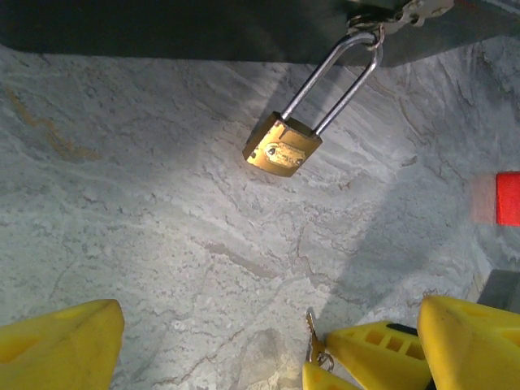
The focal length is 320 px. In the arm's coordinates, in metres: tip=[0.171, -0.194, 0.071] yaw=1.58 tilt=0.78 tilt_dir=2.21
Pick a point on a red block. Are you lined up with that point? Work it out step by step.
Red block: pixel (506, 182)
Going straight down, the gripper lands at: (183, 273)
Offset right in the image: about 0.383 m
Offset up in the image: about 0.045 m
Image right, in the arm's axes = (cos(yaw), sin(yaw)) = (cos(1.58), sin(1.58)) = (-0.009, 1.000)
Image up, in the arm's axes = (-sin(yaw), cos(yaw)) = (-1.000, -0.009)
Move = offset right * image right + offset up * image up = 0.383 * (-0.009, 1.000) + 0.045 * (-1.000, -0.009) = (-0.048, 0.383) m
Goal = tip + move = (0.171, -0.194) + (-0.048, 0.383) = (0.123, 0.189) m
Length of the move = sqrt((-0.048)^2 + 0.383^2) = 0.386 m
Lined up (within 0.02 m)? 0.386 >= 0.02, so no
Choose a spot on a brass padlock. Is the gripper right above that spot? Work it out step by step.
Brass padlock: pixel (284, 142)
Going straight down, the gripper lands at: (183, 273)
Offset right in the image: about 0.038 m
Offset up in the image: about 0.058 m
Image right, in the arm's axes = (cos(yaw), sin(yaw)) = (cos(1.58), sin(1.58)) = (-0.009, 1.000)
Image up, in the arm's axes = (-sin(yaw), cos(yaw)) = (-1.000, -0.009)
Move = offset right * image right + offset up * image up = 0.038 * (-0.009, 1.000) + 0.058 * (-1.000, -0.009) = (-0.058, 0.037) m
Goal = tip + move = (0.171, -0.194) + (-0.058, 0.037) = (0.113, -0.157) m
Length of the move = sqrt((-0.058)^2 + 0.037^2) = 0.069 m
Lined up (within 0.02 m)? 0.069 >= 0.02, so no
